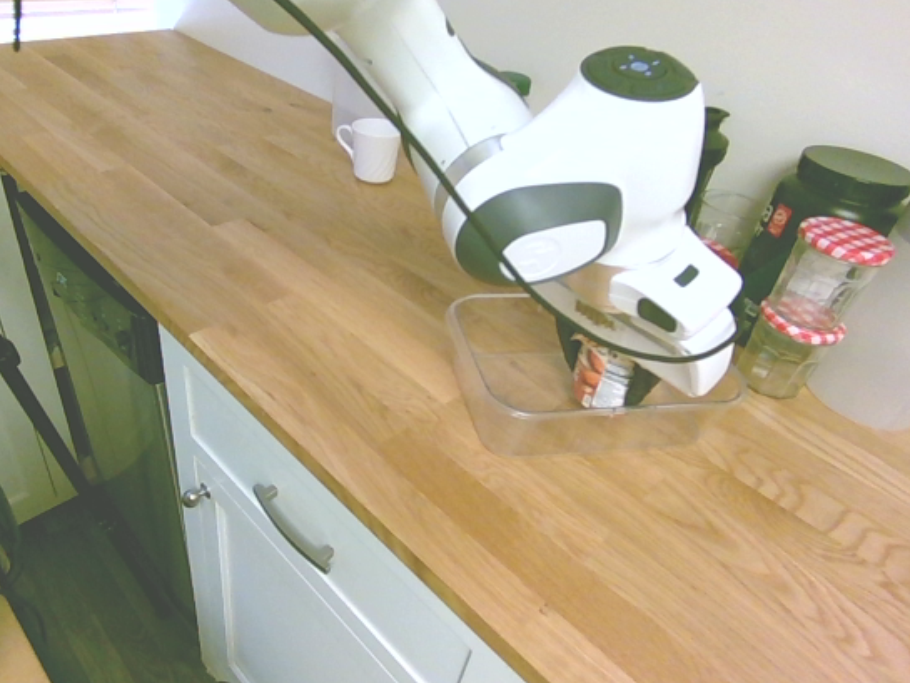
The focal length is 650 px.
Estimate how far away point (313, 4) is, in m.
0.28
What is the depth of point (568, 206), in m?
0.39
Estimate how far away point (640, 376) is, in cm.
57.3
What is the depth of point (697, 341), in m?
0.47
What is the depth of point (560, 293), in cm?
58.4
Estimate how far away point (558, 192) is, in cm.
39.1
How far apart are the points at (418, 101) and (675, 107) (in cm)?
16.8
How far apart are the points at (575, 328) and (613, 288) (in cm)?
13.7
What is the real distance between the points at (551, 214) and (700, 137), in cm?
10.4
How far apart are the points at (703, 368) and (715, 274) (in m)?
0.07
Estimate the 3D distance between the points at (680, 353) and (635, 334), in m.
0.04
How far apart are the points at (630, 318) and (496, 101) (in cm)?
20.7
